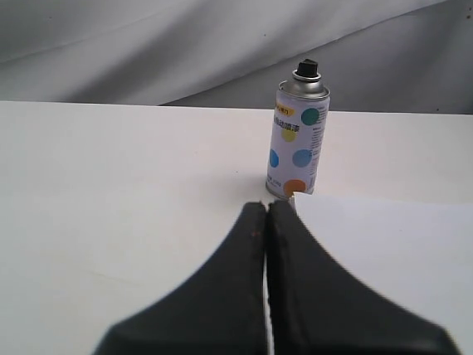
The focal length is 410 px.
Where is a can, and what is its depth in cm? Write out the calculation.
Position in the image: (298, 144)
Opposite edges: (291, 195), (307, 59)
Size in the image = sqrt((307 - 291)^2 + (195 - 59)^2) = 137 px
True size: about 15.6 cm
Distance from the camera = focal length * true size / size in the image = 410 * 15.6 / 137 = 46.7 cm
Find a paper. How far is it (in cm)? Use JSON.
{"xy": [415, 257], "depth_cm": 40.7}
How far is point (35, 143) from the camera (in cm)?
54.5
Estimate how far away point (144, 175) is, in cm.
49.8
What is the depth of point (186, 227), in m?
0.420
